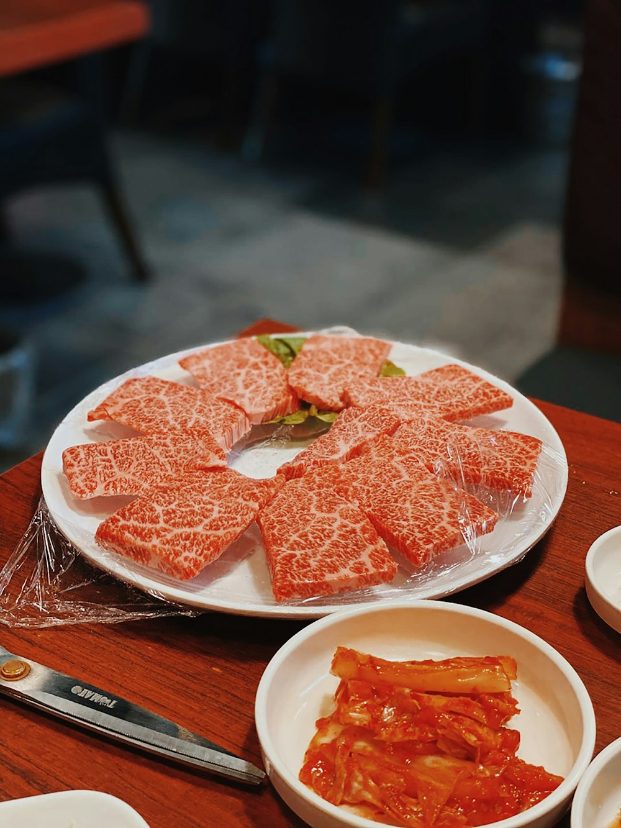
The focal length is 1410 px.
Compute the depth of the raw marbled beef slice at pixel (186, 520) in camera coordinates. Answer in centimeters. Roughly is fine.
73 cm.
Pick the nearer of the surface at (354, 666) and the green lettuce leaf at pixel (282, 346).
The surface at (354, 666).
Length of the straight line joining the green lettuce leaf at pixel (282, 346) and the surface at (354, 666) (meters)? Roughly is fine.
0.30 m.
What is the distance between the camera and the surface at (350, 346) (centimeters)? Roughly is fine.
89 cm.
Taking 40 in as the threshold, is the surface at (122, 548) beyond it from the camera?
No.
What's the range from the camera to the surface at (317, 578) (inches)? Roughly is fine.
27 in.
